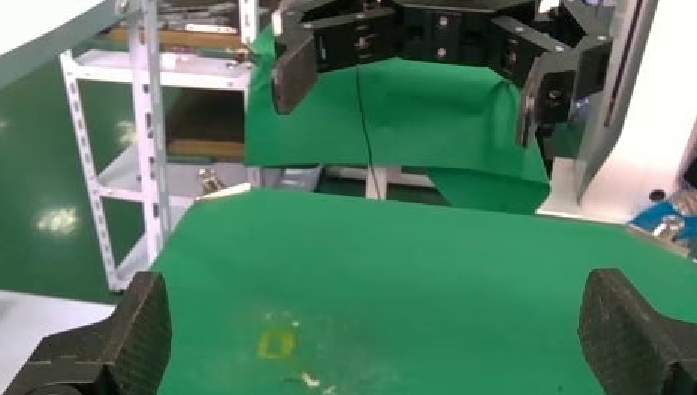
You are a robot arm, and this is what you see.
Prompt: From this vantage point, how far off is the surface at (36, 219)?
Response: 226.4 cm.

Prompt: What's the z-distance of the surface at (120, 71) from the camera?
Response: 166.1 cm.

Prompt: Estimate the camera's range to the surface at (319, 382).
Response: 56.3 cm.

